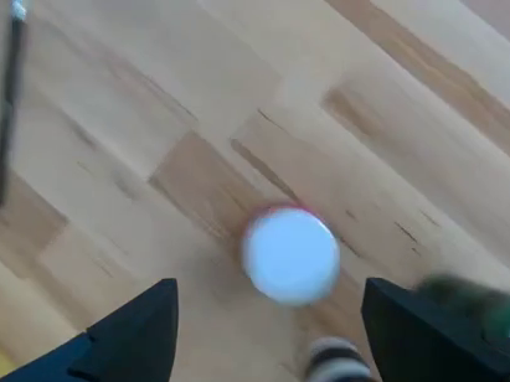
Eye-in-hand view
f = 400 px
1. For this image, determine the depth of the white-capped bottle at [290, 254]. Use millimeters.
117mm
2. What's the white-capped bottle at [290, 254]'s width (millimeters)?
29mm
